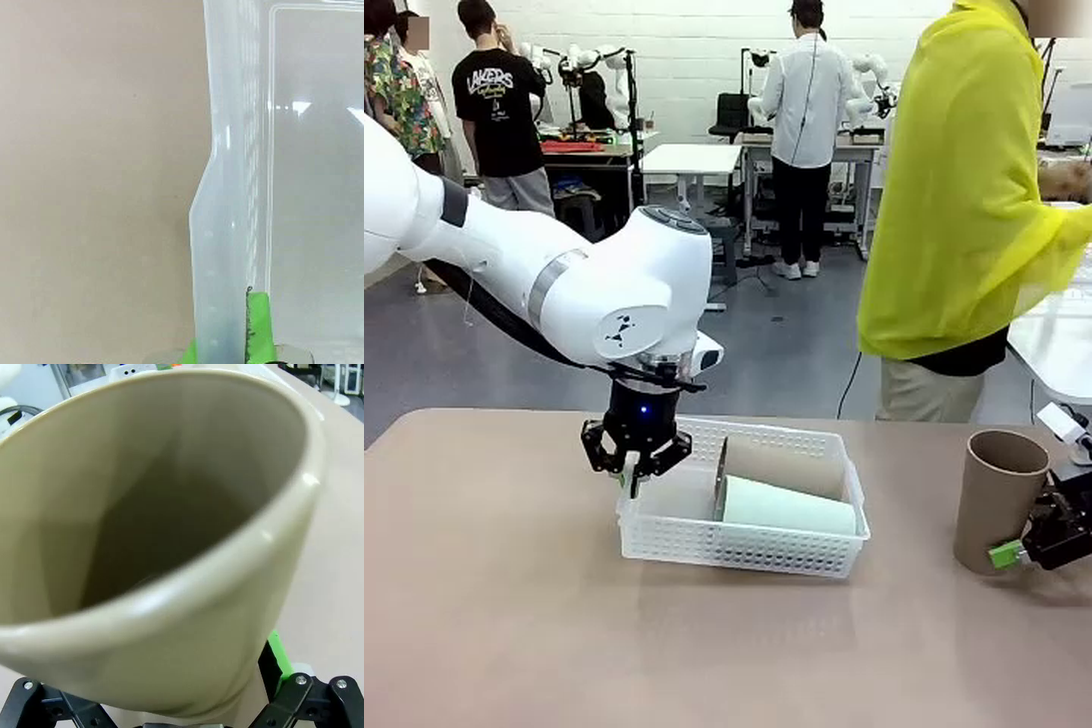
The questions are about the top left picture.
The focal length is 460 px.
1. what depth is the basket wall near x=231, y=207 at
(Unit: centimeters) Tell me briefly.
The basket wall near x=231, y=207 lies at roughly 11.5 cm from the camera.
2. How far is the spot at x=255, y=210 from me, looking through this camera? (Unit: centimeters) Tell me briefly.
From the lens, the spot at x=255, y=210 is about 20.8 cm away.
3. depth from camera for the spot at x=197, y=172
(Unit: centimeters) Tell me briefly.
The spot at x=197, y=172 has a depth from the camera of 22.2 cm.
